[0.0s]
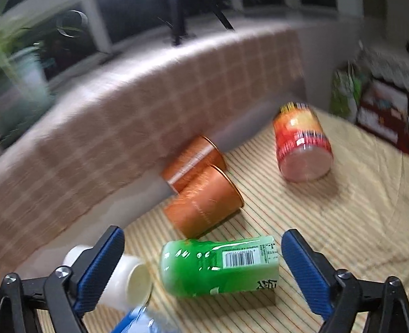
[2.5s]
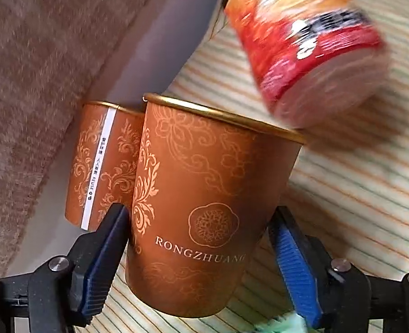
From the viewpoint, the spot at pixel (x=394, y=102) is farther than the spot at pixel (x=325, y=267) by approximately 0.079 metres.
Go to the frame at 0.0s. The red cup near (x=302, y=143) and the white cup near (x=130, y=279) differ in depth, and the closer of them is the white cup.
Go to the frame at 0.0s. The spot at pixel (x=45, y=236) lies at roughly 0.194 metres from the camera.
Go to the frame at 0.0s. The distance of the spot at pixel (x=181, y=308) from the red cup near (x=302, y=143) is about 0.224 metres.
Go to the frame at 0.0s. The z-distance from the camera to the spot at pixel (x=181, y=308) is 0.179 metres.
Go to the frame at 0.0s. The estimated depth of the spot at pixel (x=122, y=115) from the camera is 0.204 metres.
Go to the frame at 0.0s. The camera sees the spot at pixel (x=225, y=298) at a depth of 0.179 metres.
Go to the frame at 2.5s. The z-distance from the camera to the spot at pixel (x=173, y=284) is 0.095 metres.
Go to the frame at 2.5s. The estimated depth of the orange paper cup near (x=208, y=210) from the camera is 0.087 metres.
